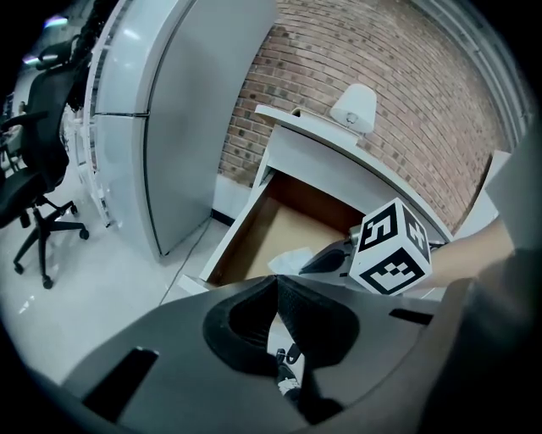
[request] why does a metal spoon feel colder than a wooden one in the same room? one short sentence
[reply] Metal conducts heat away from your hand faster than wood does.
[request] how far past pixel <292, 166> is pixel <342, 219>, depth-wise
[reply] Pixel <342, 219> is farther by 137 millimetres.
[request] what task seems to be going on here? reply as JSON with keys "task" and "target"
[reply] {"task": "putting in or taking out an item", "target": "white item at the drawer"}
[request] Which is the more faraway one, pixel <229, 145> or the drawer at <255, 230>?
[reply] Pixel <229, 145> is farther.
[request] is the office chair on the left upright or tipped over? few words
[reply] upright, on its wheels
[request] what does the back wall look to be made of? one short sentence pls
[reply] It looks like brick.
